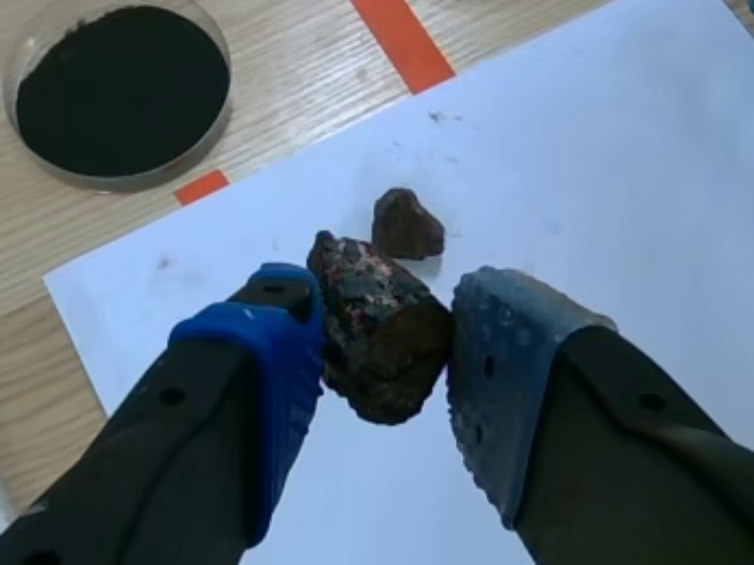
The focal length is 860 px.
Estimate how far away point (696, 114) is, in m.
0.33
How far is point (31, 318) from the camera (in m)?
0.30
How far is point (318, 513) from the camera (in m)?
0.28
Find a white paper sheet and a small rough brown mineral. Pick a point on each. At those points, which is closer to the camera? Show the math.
White paper sheet: at (633, 157), depth ~ 32.7 cm
Small rough brown mineral: at (385, 324), depth ~ 13.1 cm
Depths: 13.1 < 32.7
Closer to the camera: small rough brown mineral
